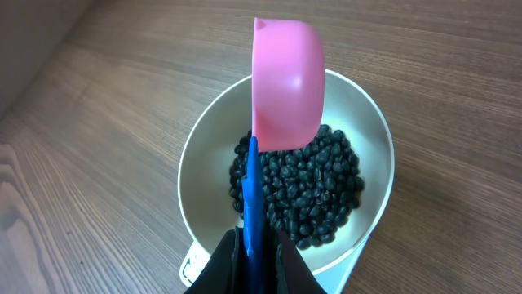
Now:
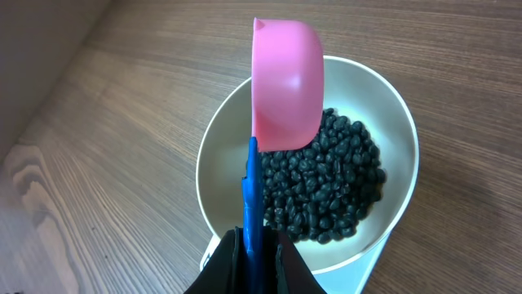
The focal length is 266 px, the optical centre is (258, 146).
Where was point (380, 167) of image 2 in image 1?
[359, 175]
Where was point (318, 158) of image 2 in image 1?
[300, 165]
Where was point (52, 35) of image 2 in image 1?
[31, 30]
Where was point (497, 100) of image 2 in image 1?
[468, 114]
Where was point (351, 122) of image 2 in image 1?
[333, 130]
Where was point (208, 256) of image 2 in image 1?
[189, 260]
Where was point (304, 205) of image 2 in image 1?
[285, 211]
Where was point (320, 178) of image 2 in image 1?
[301, 185]
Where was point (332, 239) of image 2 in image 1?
[311, 245]
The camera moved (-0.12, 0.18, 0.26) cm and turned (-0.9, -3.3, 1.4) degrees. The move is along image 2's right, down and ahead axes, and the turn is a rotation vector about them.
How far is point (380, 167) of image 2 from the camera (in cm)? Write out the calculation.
Same point in image 1: (359, 175)
Lens distortion: small
Corrected for the turn = (359, 175) rotated by (0.9, 3.3, -1.4) degrees = (377, 169)
Parallax in x = 377 - 380 = -3 px, too small to triangulate
Depth: about 21.9 cm
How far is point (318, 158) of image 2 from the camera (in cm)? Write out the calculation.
Same point in image 1: (300, 165)
Lens distortion: small
Corrected for the turn = (300, 165) rotated by (0.9, 3.3, -1.4) degrees = (316, 160)
Parallax in x = 316 - 318 = -2 px, too small to triangulate
Depth: about 22.5 cm
